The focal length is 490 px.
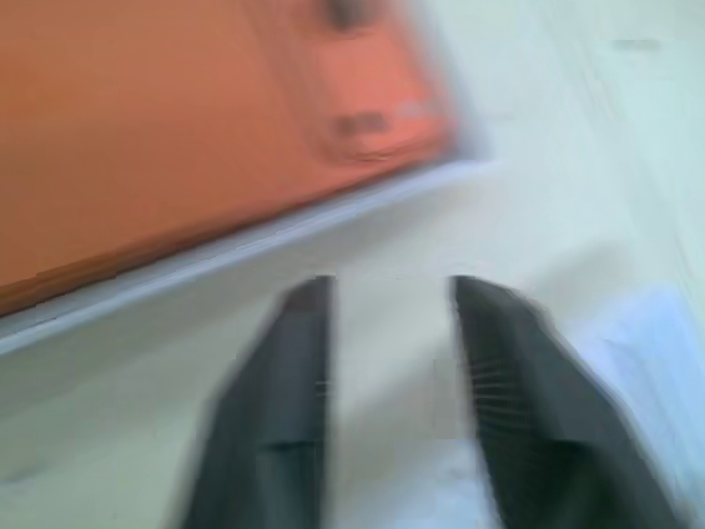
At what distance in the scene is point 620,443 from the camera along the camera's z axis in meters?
0.062

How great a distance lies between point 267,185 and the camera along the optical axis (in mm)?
119

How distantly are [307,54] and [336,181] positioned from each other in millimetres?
38

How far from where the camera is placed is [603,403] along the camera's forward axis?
0.215ft

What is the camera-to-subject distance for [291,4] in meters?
0.137

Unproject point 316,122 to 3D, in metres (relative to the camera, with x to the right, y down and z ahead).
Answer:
(-0.010, -0.038, 0.132)

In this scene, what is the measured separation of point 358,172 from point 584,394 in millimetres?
85

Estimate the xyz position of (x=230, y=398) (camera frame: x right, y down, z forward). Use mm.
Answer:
(-17, 18, 67)

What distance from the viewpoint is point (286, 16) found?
135 millimetres

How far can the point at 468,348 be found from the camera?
0.087 metres

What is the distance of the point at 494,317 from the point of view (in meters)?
0.079

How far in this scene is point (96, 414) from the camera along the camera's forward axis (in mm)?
109

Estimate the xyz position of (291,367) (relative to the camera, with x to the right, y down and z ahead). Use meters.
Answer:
(-0.009, 0.014, 0.069)

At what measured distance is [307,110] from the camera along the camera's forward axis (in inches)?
5.17

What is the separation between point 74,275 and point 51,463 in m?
0.043
